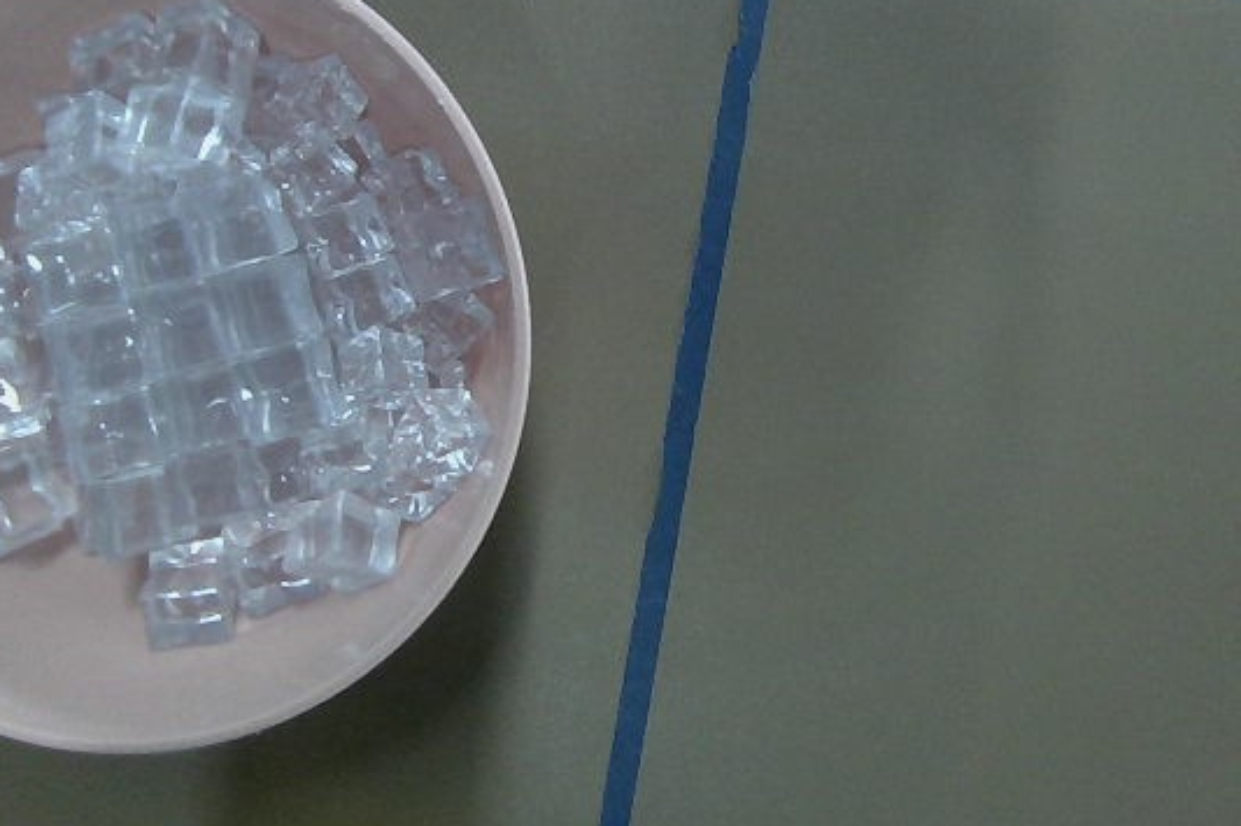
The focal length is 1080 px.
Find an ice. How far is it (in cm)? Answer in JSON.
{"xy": [189, 596], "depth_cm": 30.8}
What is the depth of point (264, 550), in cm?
31.1
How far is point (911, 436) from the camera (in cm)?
35.2
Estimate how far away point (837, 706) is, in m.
0.355
